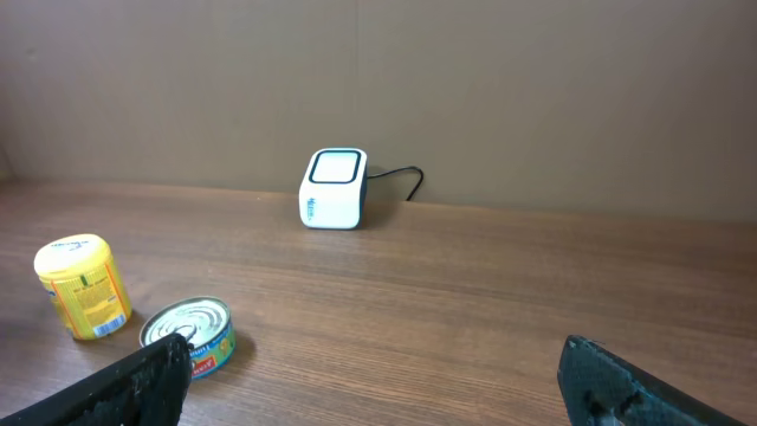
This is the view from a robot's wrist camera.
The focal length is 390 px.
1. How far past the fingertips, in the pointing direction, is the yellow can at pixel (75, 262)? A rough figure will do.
8 in.
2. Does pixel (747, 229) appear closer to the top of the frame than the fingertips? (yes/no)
Yes.
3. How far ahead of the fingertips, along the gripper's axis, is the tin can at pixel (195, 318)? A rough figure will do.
8 in.
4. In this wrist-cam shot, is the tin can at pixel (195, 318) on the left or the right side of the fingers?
Left.
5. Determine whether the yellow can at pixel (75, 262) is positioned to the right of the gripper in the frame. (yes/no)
No.
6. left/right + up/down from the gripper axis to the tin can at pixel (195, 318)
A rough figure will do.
Left 6 in, down 6 in.
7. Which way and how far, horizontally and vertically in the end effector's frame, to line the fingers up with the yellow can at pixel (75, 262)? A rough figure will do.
Left 11 in, down 4 in.
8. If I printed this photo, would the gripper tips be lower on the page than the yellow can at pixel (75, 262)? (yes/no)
Yes.
